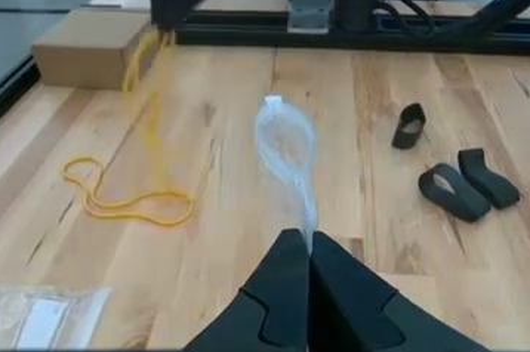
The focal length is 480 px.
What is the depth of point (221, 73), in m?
0.552
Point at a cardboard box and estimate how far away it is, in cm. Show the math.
Pixel: (85, 49)
Edge pixels: (33, 44), (132, 51)
Span in pixels = sqrt((132 - 33)^2 + (51 - 44)^2) = 99 px
Physical span: about 10.8 cm
Depth = focal length * physical span / span in pixels = 480 * 10.8 / 99 = 52.4 cm
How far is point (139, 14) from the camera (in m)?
0.568
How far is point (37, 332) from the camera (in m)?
0.292
